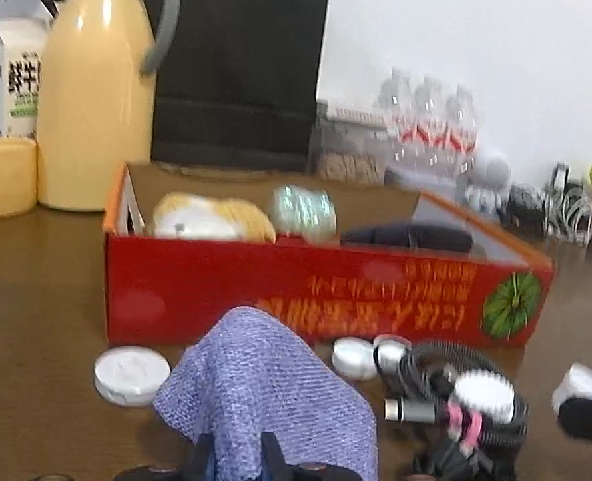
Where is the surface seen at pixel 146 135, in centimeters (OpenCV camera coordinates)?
(-17.2, -12.7, 56.0)

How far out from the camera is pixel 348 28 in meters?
0.78

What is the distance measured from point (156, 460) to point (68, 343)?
114 mm

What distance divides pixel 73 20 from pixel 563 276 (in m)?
0.68

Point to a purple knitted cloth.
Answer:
(268,398)

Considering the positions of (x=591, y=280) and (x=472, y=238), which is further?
(x=591, y=280)

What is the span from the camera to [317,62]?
0.68m

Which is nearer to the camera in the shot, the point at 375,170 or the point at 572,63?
the point at 375,170

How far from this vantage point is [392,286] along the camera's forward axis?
1.033 ft

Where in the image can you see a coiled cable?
[461, 411]

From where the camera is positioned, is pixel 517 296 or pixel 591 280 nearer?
pixel 517 296

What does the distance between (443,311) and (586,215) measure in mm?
739

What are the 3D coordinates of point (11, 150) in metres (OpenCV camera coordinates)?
(-0.302, -0.109, 0.472)

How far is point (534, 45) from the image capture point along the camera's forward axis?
0.85m

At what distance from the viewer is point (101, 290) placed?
0.35 metres

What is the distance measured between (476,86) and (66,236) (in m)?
0.75

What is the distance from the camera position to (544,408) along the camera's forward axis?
0.965 feet

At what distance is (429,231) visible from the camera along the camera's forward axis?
15.68 inches

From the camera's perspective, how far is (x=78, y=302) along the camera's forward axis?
1.068 ft
